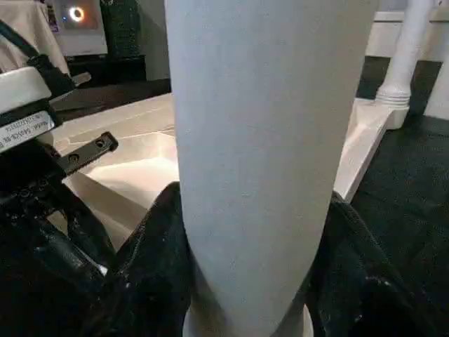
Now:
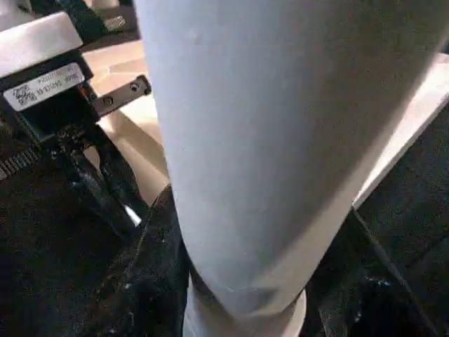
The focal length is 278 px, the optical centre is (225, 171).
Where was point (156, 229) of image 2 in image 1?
on the gripper
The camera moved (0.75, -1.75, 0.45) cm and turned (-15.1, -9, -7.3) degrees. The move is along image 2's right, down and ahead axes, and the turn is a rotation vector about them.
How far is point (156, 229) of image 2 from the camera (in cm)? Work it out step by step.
Match in image 1: it moves with the camera, so can't triangulate
Depth by eye ~ 7.4 cm
